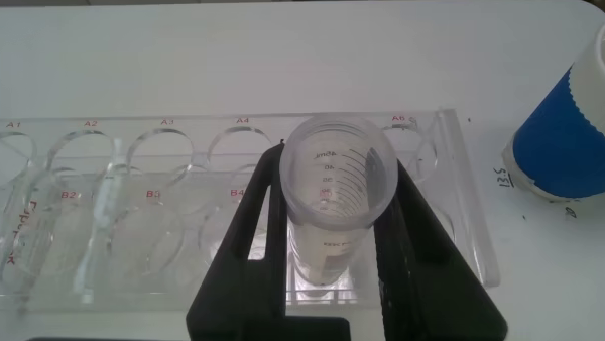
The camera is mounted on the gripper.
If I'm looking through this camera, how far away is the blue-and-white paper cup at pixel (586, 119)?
~15.5cm
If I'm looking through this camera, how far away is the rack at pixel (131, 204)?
~14.1cm
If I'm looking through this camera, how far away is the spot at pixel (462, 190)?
~13.9cm
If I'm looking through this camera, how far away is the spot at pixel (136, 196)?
~14.3cm
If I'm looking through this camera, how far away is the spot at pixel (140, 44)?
~26.7cm
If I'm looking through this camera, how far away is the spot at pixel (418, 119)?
~15.2cm
